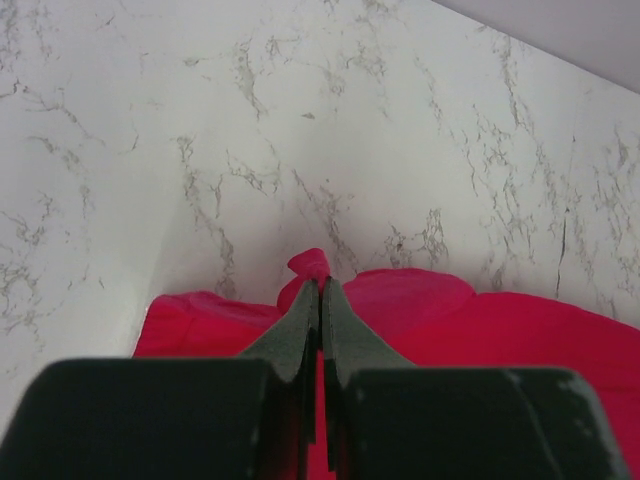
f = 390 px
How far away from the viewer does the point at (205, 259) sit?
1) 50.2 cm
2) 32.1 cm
2) 32.1 cm

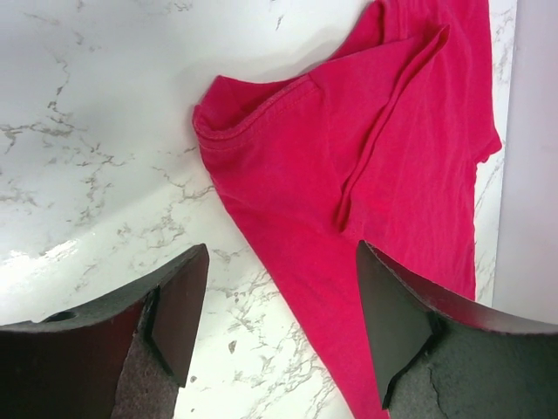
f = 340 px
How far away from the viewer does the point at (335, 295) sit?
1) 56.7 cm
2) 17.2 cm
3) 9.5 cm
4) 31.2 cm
4) 31.2 cm

